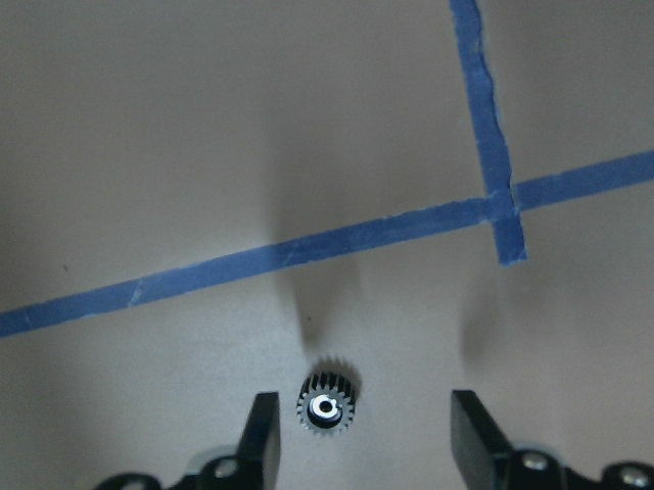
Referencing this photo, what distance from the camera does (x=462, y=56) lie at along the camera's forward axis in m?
0.16

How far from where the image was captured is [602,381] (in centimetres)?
17.5

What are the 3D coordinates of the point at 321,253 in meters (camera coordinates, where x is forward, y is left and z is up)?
(0.174, 0.003, -0.003)

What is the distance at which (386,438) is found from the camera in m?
0.19

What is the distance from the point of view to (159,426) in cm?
19.3

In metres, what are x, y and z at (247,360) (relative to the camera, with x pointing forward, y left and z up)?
(0.184, 0.032, -0.045)

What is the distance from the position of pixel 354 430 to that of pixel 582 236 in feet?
0.36

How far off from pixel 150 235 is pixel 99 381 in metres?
0.07

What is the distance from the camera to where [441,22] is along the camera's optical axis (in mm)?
157

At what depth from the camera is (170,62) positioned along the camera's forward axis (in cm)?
16.6

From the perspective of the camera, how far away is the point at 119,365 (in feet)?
0.62

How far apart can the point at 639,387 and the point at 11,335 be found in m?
0.24

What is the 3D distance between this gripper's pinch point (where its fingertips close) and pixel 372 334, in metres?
0.03

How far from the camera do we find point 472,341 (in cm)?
17.6

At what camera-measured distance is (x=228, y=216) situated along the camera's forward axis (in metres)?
0.17

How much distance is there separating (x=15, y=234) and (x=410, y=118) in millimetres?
155

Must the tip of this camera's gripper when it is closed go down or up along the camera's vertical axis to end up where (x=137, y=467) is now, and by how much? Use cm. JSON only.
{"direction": "down", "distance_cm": 3.5}

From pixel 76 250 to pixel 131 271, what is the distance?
2.3cm

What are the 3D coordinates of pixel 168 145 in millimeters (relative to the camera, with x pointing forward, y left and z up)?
(171, 58, 36)

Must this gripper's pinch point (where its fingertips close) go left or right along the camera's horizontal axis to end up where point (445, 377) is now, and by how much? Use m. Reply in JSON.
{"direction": "right", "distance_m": 0.032}

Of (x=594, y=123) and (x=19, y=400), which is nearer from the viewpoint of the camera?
(x=594, y=123)

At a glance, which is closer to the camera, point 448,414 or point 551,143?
point 551,143

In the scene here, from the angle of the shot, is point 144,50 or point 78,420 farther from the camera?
point 78,420

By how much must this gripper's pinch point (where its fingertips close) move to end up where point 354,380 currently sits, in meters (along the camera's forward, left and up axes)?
(0.022, 0.002, 0.006)

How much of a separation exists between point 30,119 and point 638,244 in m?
0.22
